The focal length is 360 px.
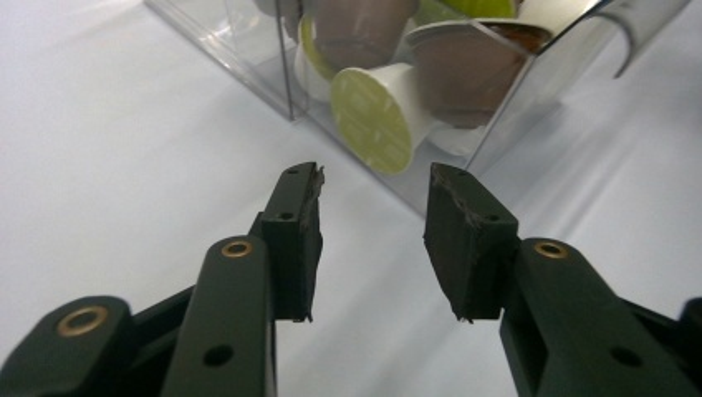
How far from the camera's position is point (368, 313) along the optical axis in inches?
5.99

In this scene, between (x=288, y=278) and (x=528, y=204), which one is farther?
(x=528, y=204)

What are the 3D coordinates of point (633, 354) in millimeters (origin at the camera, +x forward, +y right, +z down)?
(50, 39, 22)

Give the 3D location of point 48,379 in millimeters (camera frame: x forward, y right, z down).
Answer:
(47, -40, 24)

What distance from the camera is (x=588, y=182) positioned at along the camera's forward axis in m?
0.20

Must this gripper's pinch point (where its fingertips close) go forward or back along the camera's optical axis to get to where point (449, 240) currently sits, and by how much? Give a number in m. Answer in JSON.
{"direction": "back", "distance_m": 0.021}

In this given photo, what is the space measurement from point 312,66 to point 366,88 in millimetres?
40

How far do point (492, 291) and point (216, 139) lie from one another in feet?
0.57

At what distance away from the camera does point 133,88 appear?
0.23 meters

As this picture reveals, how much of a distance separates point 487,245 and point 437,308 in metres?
0.09

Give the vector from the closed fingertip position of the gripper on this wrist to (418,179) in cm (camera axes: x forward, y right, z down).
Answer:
(8.1, 2.6, -1.2)

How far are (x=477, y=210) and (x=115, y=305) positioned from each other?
0.237 feet

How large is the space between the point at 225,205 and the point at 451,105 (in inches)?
4.59

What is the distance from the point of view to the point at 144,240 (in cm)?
16.7

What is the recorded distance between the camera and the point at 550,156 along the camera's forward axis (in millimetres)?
206

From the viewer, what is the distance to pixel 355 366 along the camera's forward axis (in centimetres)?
14.1

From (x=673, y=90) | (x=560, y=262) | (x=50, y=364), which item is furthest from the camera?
(x=673, y=90)

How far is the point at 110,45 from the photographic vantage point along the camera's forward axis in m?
0.25

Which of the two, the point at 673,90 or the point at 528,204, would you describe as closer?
the point at 528,204

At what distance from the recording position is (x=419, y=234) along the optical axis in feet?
0.57

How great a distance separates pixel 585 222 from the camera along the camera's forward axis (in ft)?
0.60

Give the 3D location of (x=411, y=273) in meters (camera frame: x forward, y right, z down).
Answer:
(0.163, 0.027, 0.034)

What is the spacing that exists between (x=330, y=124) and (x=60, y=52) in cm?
20.2

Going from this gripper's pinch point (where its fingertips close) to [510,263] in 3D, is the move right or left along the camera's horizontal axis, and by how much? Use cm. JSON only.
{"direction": "right", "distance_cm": 2.4}

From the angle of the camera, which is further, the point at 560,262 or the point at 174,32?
the point at 174,32

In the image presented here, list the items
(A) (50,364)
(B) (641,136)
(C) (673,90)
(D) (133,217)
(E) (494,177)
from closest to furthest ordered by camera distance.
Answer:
(A) (50,364)
(D) (133,217)
(E) (494,177)
(B) (641,136)
(C) (673,90)

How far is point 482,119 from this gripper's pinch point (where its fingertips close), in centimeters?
4.8
